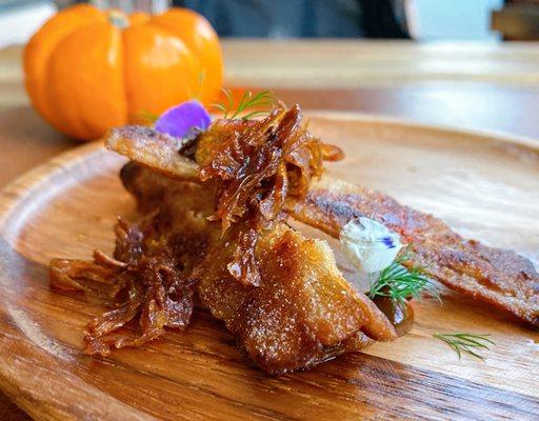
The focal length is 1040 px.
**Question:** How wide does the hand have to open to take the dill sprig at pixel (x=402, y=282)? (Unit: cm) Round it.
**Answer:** 2 centimetres

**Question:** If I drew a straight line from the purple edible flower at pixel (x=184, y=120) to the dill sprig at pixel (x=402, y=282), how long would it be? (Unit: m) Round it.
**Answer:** 0.11 metres

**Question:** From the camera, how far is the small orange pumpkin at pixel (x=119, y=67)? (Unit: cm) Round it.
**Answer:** 48 centimetres

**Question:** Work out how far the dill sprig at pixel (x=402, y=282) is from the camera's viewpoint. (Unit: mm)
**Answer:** 314 millimetres

